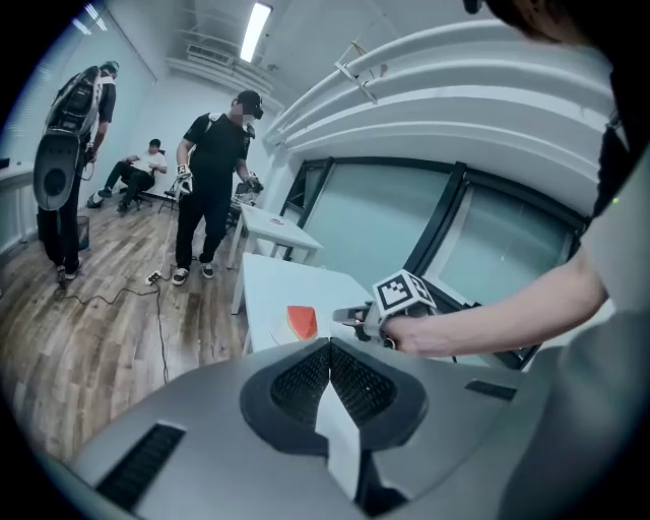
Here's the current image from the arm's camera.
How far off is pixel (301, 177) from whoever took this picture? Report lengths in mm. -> roughly 2466 millimetres
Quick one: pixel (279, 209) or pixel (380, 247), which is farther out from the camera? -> pixel (279, 209)
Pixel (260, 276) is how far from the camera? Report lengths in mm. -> roughly 467 millimetres
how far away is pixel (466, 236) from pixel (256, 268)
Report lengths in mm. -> roughly 1162 millimetres
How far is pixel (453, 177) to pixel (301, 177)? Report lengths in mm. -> roughly 2330 millimetres
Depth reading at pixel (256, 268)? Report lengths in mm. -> roughly 498 millimetres
